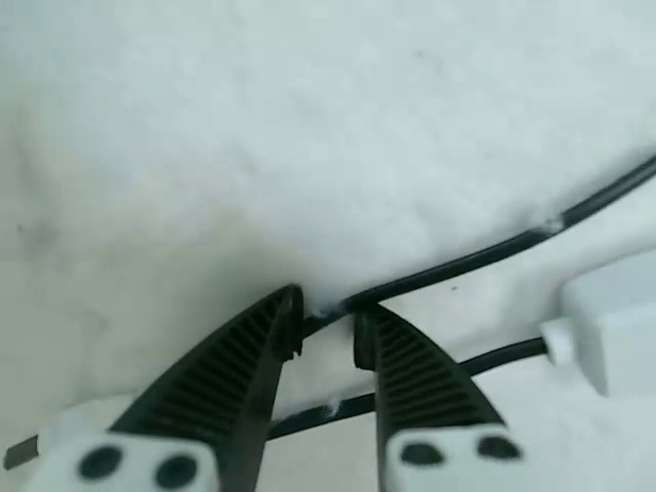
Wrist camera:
camera to point (239, 353) distance pls
A) 10 centimetres
B) 5 centimetres
-> A) 10 centimetres
Give me the direct distance from point (552, 54) to point (295, 165).
A) 7 centimetres
B) 11 centimetres
C) 4 centimetres
-> A) 7 centimetres
Point (455, 56) is how far from the camera?
A) 11 centimetres
B) 3 centimetres
C) 5 centimetres
D) 1 centimetre
-> A) 11 centimetres
Note to self: check how much farther point (474, 314) is from the camera than point (525, 460). [cm] A rough figure will do.
-> 7 centimetres
quick q: point (365, 284) farther from cam than point (552, 54)?
A) No
B) Yes
-> B) Yes
What's the depth of point (295, 165) in this frame?
A) 12 centimetres
B) 9 centimetres
-> A) 12 centimetres
